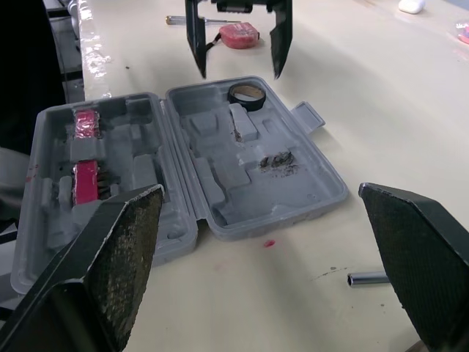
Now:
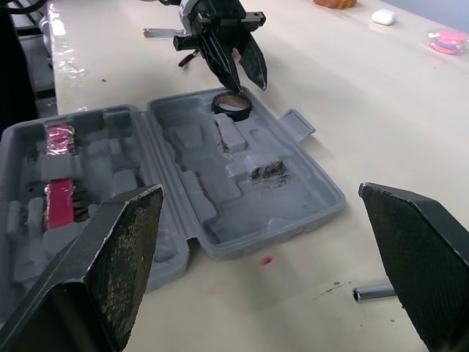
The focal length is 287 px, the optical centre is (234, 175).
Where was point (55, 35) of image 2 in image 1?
[83, 20]
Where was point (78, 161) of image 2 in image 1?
[102, 144]
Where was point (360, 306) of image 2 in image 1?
[353, 290]
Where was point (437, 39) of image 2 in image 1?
[465, 30]
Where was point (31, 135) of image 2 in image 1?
[61, 118]
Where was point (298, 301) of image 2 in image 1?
[295, 282]
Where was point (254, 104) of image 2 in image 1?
[268, 95]
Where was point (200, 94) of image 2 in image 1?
[217, 83]
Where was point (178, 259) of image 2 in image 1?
[188, 237]
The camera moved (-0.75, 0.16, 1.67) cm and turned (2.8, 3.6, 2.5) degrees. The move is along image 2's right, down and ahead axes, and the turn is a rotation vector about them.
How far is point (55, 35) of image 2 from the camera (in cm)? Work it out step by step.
Same point in image 1: (83, 20)
Lens distortion: small
Without the rotation = (83, 20) rotated by (-2.8, -3.6, -2.5) degrees = (57, 40)
Shift in y = 40 − 35 = 5 px, too small to triangulate
Depth by eye ≈ 48.6 cm
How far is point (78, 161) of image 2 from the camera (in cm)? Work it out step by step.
Same point in image 1: (102, 144)
Lens distortion: small
Without the rotation = (102, 144) rotated by (-2.8, -3.6, -2.5) degrees = (79, 164)
Shift in y = 164 − 161 = 3 px, too small to triangulate
Depth by eye ≈ 24.3 cm
